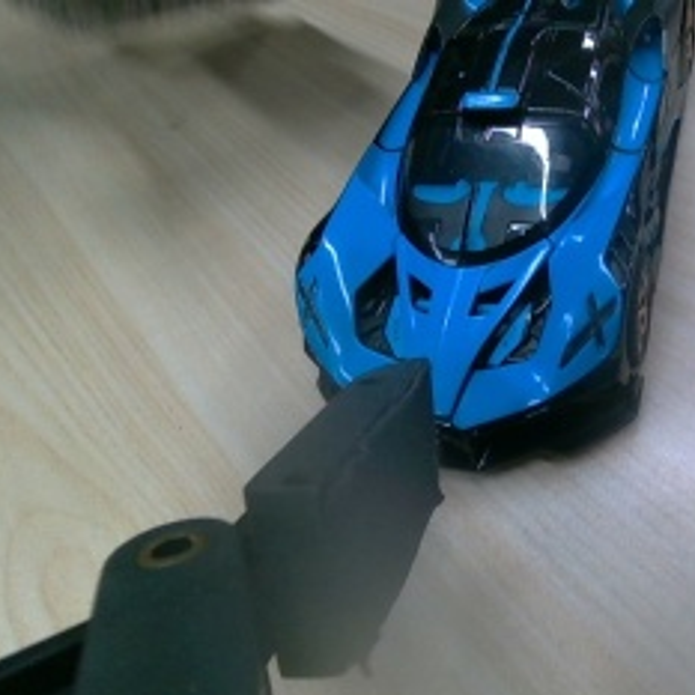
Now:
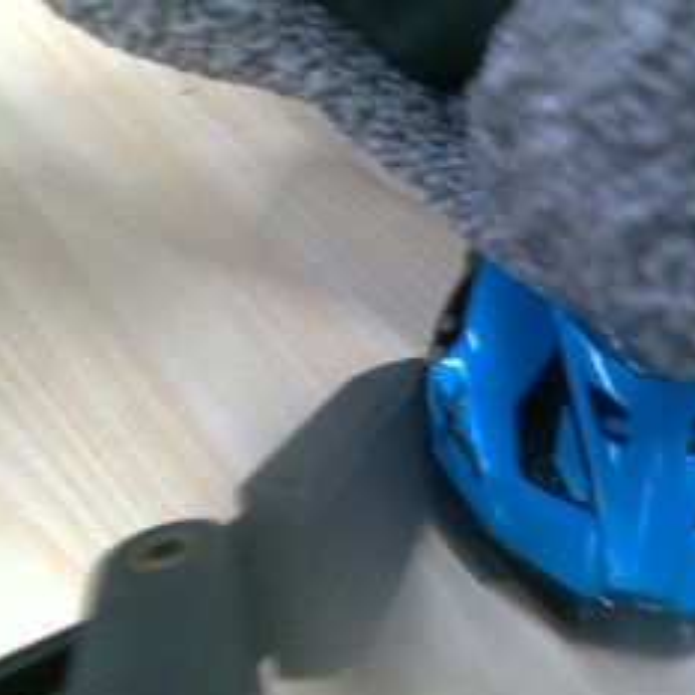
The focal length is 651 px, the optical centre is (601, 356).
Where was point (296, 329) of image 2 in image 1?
[235, 289]
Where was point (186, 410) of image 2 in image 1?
[152, 352]
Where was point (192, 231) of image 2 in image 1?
[164, 229]
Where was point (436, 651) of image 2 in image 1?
hidden
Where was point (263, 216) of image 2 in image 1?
[217, 212]
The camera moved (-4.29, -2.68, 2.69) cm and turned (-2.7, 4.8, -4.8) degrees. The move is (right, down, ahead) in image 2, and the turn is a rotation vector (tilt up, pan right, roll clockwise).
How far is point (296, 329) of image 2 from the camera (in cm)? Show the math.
In image 1: (235, 289)
Lens distortion: small
Without the rotation = (235, 289) rotated by (2.7, -4.8, 4.8) degrees = (165, 219)
Shift in x = 165 - 296 = -131 px
Pixels from centre = 165 - 601 = -436 px
Depth = (focal length × move right - pixels from centre × move ahead) / shift = (651 × (-4.29) - (-436) × 2.69) / (-131) = (-2792.79 - (-1172.84)) / (-131) = -1619.95 / (-131) = 12.4 cm
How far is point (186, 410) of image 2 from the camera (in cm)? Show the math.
In image 1: (152, 352)
Lens distortion: small
Without the rotation = (152, 352) rotated by (2.7, -4.8, 4.8) degrees = (68, 278)
Shift in y = 278 - 410 = -132 px
Pixels from centre = 278 - 356 = -78 px
Depth = (focal length × move down - pixels from centre × move ahead) / shift = (651 × (-2.68) - (-78) × 2.69) / (-132) = (-1744.68 - (-209.82)) / (-132) = -1534.86 / (-132) = 11.6 cm
